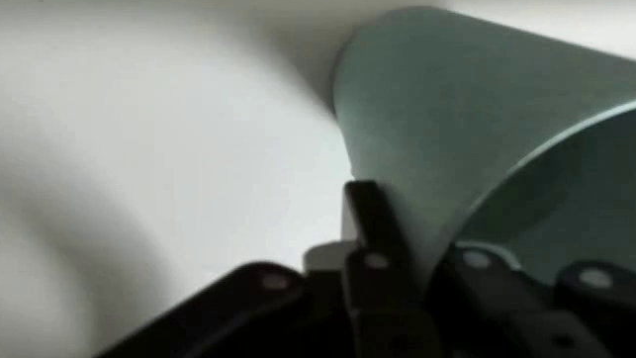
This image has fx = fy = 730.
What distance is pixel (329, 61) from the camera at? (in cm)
25.7cm

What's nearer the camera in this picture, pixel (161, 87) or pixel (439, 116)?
pixel (439, 116)

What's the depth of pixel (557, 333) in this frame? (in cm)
10.3cm

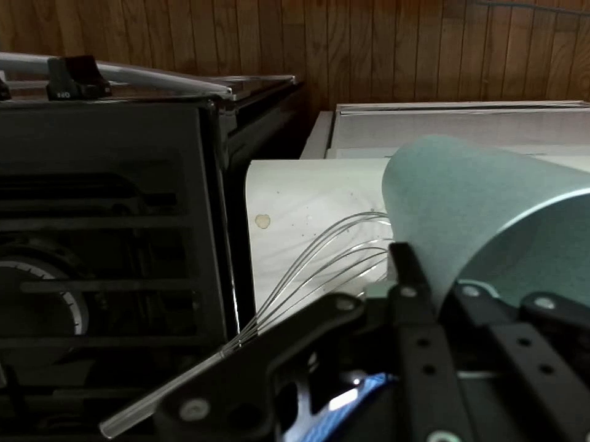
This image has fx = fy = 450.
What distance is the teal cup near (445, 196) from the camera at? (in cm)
15.8cm

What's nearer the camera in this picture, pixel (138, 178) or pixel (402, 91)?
pixel (138, 178)

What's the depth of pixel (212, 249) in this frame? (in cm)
34.2cm

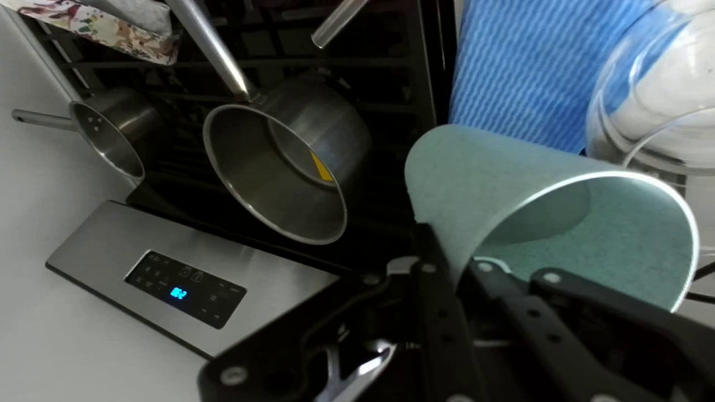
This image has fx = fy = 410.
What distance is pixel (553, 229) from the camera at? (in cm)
20.3cm

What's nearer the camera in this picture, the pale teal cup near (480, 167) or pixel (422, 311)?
pixel (422, 311)

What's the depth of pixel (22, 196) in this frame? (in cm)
80.9cm

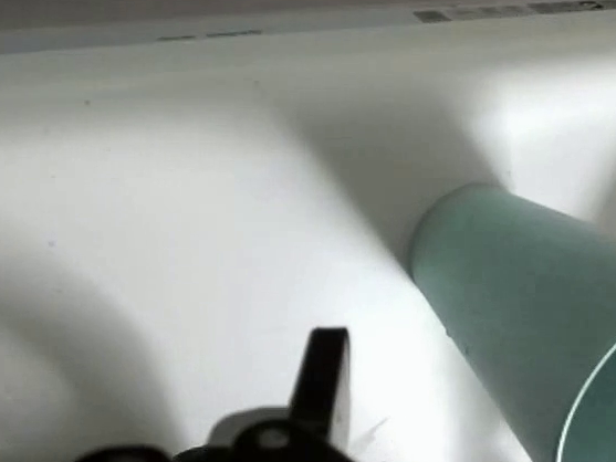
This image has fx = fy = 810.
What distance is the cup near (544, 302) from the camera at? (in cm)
23.8cm

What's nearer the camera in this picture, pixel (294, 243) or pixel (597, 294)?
pixel (597, 294)

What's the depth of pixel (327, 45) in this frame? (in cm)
30.3cm

